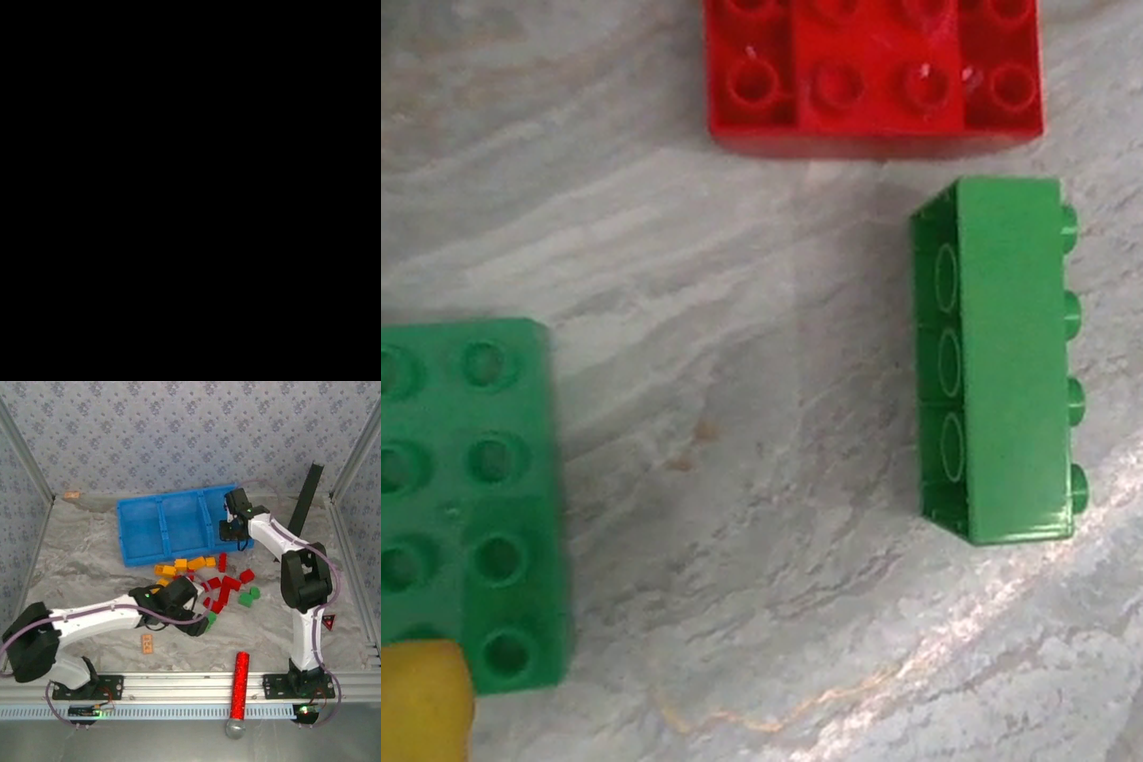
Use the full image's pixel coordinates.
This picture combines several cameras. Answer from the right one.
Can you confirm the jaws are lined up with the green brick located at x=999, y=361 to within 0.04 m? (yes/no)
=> Yes
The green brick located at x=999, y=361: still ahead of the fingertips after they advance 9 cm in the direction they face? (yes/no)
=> No
